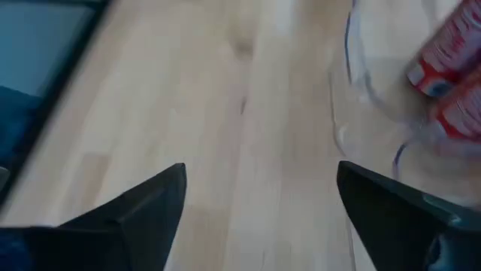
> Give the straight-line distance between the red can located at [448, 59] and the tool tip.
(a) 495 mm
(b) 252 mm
(b)
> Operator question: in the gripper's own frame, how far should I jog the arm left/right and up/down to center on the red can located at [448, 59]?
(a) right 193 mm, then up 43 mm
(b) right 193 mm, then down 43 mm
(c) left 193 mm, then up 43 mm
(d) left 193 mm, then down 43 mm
(a)
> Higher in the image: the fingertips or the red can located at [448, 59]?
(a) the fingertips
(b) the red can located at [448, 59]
(b)
